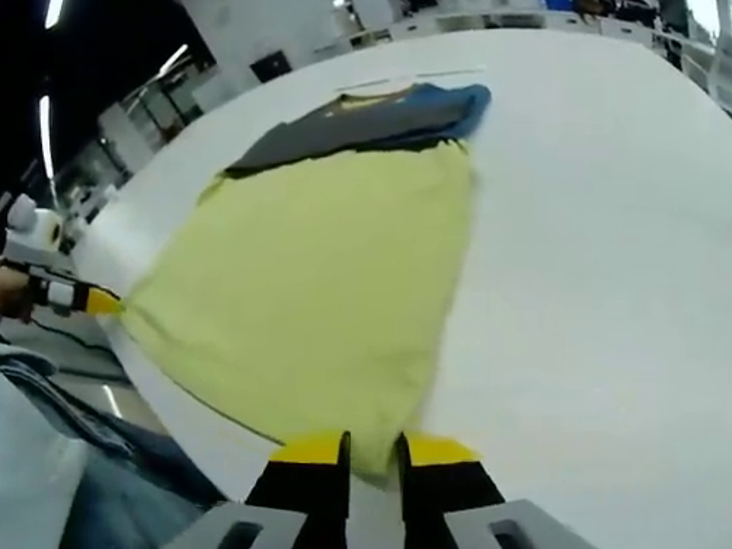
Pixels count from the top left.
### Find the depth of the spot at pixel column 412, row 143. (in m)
around 0.260 m

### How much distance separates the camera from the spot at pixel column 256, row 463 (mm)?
around 125 mm

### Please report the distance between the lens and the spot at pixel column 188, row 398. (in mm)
around 169 mm

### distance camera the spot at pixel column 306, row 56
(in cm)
around 237.8 cm

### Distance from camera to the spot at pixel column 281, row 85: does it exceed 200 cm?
no

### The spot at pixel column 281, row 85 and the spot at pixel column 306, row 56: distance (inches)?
around 78.9 in

